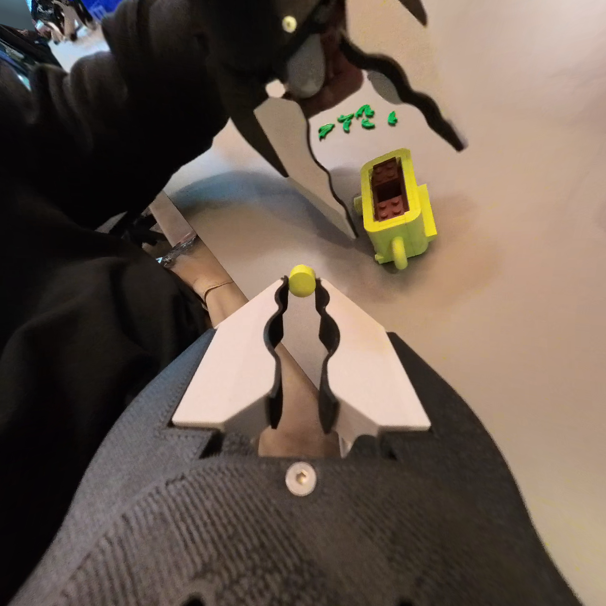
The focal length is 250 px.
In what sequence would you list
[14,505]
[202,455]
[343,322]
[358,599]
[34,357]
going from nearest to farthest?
[358,599] < [202,455] < [343,322] < [14,505] < [34,357]

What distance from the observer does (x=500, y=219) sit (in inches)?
6.94

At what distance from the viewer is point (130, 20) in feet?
0.633

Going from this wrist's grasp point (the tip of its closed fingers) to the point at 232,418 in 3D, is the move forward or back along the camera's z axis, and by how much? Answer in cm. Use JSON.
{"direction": "back", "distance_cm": 8.8}

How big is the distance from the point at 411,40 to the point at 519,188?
12.1 centimetres

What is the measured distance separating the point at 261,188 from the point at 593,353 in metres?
0.302

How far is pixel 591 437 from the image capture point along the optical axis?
4.75 inches

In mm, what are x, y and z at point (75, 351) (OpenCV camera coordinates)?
(-152, 33, 171)

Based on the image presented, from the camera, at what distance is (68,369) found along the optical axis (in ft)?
0.540

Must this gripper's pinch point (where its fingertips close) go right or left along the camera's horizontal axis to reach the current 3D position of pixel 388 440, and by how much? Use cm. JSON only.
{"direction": "right", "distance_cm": 2.1}

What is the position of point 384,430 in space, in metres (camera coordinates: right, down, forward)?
(0.020, 0.031, 0.063)

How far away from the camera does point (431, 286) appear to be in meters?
0.177

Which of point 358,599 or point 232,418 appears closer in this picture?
point 358,599

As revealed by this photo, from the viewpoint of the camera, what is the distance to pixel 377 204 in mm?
172

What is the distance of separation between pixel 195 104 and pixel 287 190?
0.351ft

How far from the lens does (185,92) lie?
0.217 m

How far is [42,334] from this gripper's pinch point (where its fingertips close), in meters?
0.173

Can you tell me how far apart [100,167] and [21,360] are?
0.667 ft

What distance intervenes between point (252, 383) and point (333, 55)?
8.34 inches

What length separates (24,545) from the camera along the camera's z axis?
0.426 feet

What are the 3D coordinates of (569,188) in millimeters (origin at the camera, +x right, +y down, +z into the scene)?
(174, -75, 166)

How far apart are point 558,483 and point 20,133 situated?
447 mm

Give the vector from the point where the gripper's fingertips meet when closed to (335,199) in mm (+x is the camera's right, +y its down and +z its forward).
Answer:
(21, -54, 16)

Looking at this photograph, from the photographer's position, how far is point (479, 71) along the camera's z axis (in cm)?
23.3

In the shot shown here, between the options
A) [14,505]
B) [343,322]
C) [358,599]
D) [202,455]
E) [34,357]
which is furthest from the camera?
[34,357]

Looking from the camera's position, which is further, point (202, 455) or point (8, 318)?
point (8, 318)
